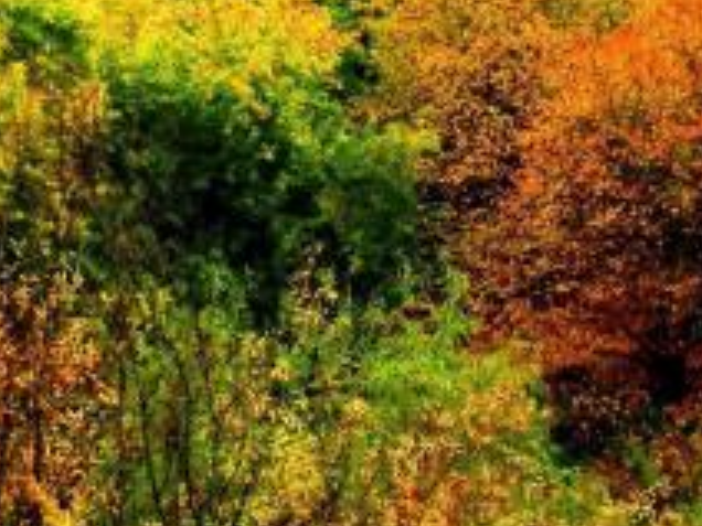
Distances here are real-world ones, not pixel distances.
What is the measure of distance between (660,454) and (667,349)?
6.21 feet

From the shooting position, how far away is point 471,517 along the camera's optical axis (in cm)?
901

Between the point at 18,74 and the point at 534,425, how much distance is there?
5066 mm

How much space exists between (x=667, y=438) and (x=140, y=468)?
874 centimetres

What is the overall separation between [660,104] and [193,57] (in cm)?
447

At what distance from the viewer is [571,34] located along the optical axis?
71.2 ft

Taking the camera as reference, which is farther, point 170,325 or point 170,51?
point 170,51

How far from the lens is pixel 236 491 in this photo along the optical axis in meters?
8.63

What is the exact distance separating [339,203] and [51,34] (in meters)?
3.19

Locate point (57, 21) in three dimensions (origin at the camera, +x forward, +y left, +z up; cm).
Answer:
(1830, 263, 218)

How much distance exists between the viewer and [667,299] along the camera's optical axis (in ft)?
63.5

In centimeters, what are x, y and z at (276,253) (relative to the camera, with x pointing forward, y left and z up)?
(1910, 70, 9)

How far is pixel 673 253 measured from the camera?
19651mm

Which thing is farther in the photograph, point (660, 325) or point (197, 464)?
point (660, 325)

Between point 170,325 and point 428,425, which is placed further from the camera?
point 170,325

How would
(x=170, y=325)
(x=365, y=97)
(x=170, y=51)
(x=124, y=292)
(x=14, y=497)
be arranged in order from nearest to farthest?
(x=14, y=497) → (x=124, y=292) → (x=170, y=325) → (x=170, y=51) → (x=365, y=97)

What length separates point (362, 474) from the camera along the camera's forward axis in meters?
11.4

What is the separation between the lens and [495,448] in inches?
563

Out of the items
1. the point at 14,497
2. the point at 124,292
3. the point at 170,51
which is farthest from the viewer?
the point at 170,51

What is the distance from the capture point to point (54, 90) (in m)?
15.8

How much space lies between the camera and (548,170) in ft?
64.7

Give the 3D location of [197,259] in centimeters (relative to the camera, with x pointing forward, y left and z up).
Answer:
(1756, 134, 3)

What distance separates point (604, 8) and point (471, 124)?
220 centimetres
